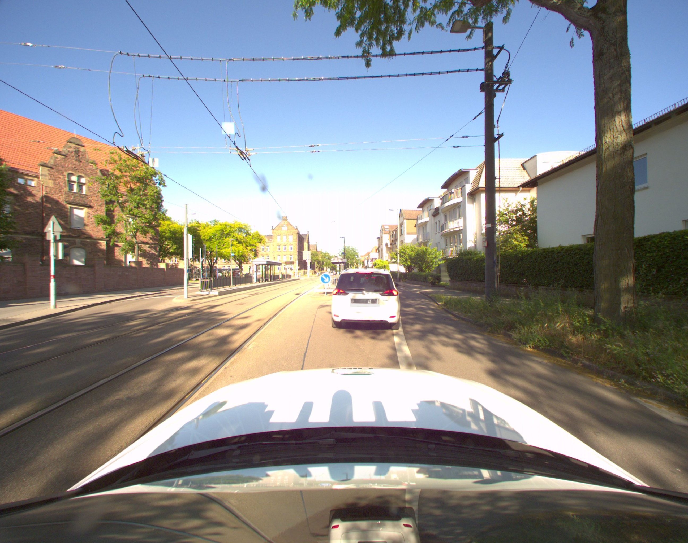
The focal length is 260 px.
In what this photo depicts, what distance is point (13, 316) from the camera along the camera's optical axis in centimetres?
939

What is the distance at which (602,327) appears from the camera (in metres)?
4.51

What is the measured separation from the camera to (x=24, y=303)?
43.4 feet

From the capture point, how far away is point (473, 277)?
51.4 ft

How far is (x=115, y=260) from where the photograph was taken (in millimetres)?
34077

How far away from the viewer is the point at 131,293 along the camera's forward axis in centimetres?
2069

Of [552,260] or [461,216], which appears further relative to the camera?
[461,216]

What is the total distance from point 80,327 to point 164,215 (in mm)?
32744

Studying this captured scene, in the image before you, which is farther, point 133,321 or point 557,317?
point 133,321

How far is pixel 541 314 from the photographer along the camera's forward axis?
570cm

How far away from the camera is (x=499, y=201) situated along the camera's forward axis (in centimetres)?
874

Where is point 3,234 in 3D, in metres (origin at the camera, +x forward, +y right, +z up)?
(16.40, -21.99, 2.24)

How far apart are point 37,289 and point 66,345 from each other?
1603cm

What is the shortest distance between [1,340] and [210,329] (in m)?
4.72

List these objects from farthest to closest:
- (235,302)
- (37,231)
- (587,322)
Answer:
(37,231), (235,302), (587,322)

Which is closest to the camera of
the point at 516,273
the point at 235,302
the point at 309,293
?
the point at 516,273

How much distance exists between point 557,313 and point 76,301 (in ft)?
69.0

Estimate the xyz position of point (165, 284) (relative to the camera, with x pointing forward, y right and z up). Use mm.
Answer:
(29812, -21199, -1669)

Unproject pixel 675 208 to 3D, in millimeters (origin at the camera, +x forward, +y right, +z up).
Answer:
(9981, 12653, 2356)

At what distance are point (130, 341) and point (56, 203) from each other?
37457mm

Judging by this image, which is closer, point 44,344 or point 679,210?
point 44,344

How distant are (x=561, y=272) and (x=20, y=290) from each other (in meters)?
27.3

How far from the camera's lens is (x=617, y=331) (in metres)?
4.02
